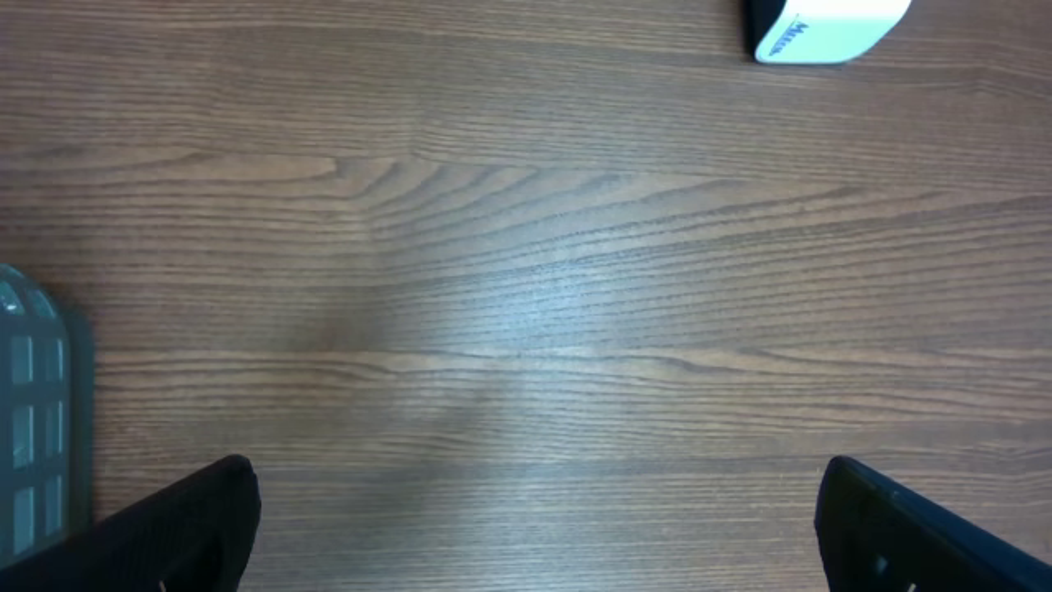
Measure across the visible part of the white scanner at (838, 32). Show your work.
Real span ~ 8.8 cm
Opposite edges: (752, 32), (886, 32)
Span in the image = 886 - 752 = 134 px
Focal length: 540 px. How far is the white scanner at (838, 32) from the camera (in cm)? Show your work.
Depth = focal length * real span / span in the image = 540 * 8.8 / 134 = 35.5 cm
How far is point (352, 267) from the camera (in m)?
0.33
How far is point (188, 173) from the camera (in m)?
0.32
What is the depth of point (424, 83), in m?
0.35
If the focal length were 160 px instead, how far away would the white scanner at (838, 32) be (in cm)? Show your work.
Depth = focal length * real span / span in the image = 160 * 8.8 / 134 = 10.5 cm
